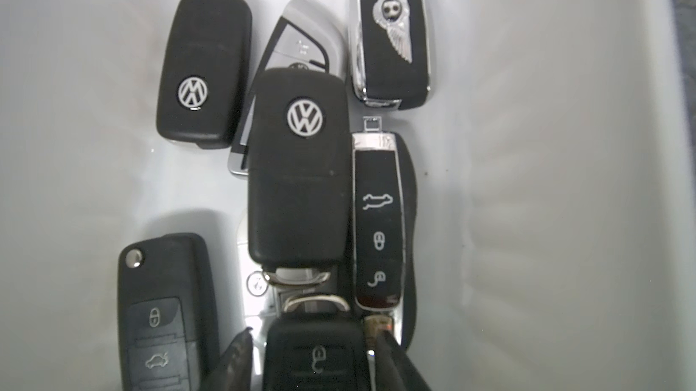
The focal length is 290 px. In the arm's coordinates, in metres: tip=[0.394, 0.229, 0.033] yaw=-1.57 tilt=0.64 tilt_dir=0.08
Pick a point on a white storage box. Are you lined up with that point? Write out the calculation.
White storage box: pixel (561, 338)
Spot straight below the gripper: (315, 337)
Offset right in the picture ≈ 0.066 m
Offset up in the picture ≈ 0.007 m
Picture right, in the arm's axes = (cos(yaw), sin(yaw)) = (cos(-1.57), sin(-1.57)) = (0.001, -1.000)
Picture up, in the arm's axes = (-sin(yaw), cos(yaw)) = (1.000, 0.001)
Move = offset right × picture right + offset up × picture up = 0.066 × (0.001, -1.000) + 0.007 × (1.000, 0.001) = (0.007, -0.066) m
Target = tip + move = (0.394, 0.229) + (0.007, -0.066) = (0.401, 0.163) m
Distance to move = √(0.007² + (-0.066)²) = 0.066 m
Lined up (within 0.02 m)? 0.066 ≥ 0.02, so no
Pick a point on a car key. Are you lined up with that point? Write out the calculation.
Car key: pixel (167, 315)
Spot straight below the gripper: (315, 337)
Offset right in the picture ≈ -0.053 m
Offset up in the picture ≈ 0.005 m
Picture right, in the arm's axes = (cos(yaw), sin(yaw)) = (cos(-1.57), sin(-1.57)) = (0.001, -1.000)
Picture up, in the arm's axes = (-sin(yaw), cos(yaw)) = (1.000, 0.001)
Move = offset right × picture right + offset up × picture up = -0.053 × (0.001, -1.000) + 0.005 × (1.000, 0.001) = (0.005, 0.053) m
Target = tip + move = (0.394, 0.229) + (0.005, 0.053) = (0.399, 0.282) m
Distance to move = √(0.005² + 0.053²) = 0.053 m
Lined up (within 0.02 m)? 0.053 ≥ 0.02, so no
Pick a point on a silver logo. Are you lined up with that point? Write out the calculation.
Silver logo: pixel (391, 8)
Spot straight below the gripper: (315, 337)
Offset right in the picture ≈ 0.030 m
Offset up in the picture ≈ 0.114 m
Picture right, in the arm's axes = (cos(yaw), sin(yaw)) = (cos(-1.57), sin(-1.57)) = (0.001, -1.000)
Picture up, in the arm's axes = (-sin(yaw), cos(yaw)) = (1.000, 0.001)
Move = offset right × picture right + offset up × picture up = 0.030 × (0.001, -1.000) + 0.114 × (1.000, 0.001) = (0.114, -0.030) m
Target = tip + move = (0.394, 0.229) + (0.114, -0.030) = (0.508, 0.199) m
Distance to move = √(0.114² + (-0.030)²) = 0.118 m
Lined up (within 0.02 m)? 0.118 ≥ 0.02, so no
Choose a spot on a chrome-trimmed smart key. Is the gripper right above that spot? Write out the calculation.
Chrome-trimmed smart key: pixel (306, 43)
Spot straight below the gripper: (315, 337)
Offset right in the picture ≈ -0.004 m
Offset up in the picture ≈ 0.106 m
Picture right, in the arm's axes = (cos(yaw), sin(yaw)) = (cos(-1.57), sin(-1.57)) = (0.001, -1.000)
Picture up, in the arm's axes = (-sin(yaw), cos(yaw)) = (1.000, 0.001)
Move = offset right × picture right + offset up × picture up = -0.004 × (0.001, -1.000) + 0.106 × (1.000, 0.001) = (0.106, 0.004) m
Target = tip + move = (0.394, 0.229) + (0.106, 0.004) = (0.500, 0.233) m
Distance to move = √(0.106² + 0.004²) = 0.106 m
Lined up (within 0.02 m)? 0.106 ≥ 0.02, so no
